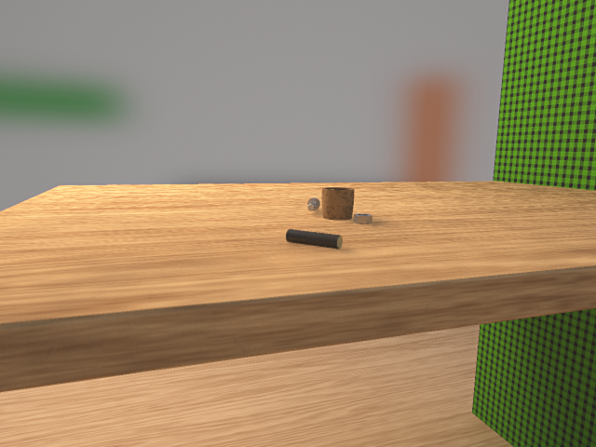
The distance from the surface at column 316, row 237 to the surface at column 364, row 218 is 11.7 centimetres.
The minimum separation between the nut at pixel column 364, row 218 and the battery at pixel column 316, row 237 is 10.5 centimetres.
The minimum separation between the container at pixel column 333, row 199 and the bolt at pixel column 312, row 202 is 1.8 centimetres.
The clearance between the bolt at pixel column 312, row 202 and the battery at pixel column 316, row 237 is 14.8 centimetres.
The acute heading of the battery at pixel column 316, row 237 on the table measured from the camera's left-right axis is 30 degrees.
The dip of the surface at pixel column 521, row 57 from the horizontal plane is 90 degrees.
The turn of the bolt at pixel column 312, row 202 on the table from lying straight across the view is 82 degrees.
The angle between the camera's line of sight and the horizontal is 10 degrees.
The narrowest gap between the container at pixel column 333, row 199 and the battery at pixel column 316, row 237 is 11.5 centimetres.
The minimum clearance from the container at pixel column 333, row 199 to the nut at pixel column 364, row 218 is 1.4 centimetres.
